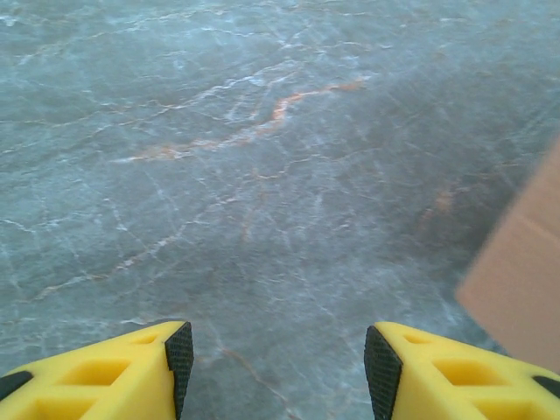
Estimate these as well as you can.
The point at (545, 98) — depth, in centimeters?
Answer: 29.4
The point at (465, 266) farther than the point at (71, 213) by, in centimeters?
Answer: 3.7
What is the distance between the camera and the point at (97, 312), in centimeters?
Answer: 13.6
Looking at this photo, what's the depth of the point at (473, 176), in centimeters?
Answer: 22.5
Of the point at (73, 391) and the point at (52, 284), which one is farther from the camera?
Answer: point at (52, 284)
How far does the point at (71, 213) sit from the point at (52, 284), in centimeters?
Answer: 3.3
